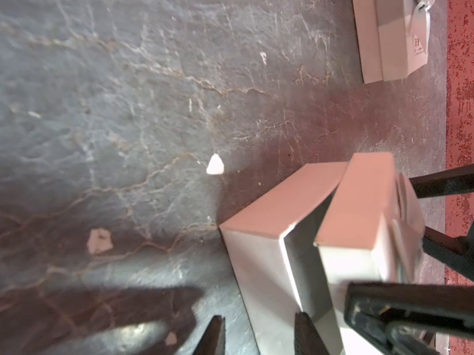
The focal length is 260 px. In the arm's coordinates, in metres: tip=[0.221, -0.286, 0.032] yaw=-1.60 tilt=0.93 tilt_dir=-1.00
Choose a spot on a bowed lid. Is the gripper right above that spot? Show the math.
Bowed lid: pixel (359, 209)
Spot straight below the gripper: (221, 307)
Offset right in the image ≈ 0.023 m
Offset up in the image ≈ 0.042 m
Image right, in the arm's axes = (cos(yaw), sin(yaw)) = (cos(-1.60), sin(-1.60)) = (-0.029, -1.000)
Image up, in the arm's axes = (-sin(yaw), cos(yaw)) = (1.000, -0.029)
Move = offset right * image right + offset up * image up = 0.023 * (-0.029, -1.000) + 0.042 * (1.000, -0.029) = (0.041, -0.024) m
Goal = tip + move = (0.221, -0.286) + (0.041, -0.024) = (0.262, -0.310) m
Distance to move = sqrt(0.041^2 + (-0.024)^2) = 0.048 m
Lined up (within 0.02 m)? 0.048 >= 0.02, so no
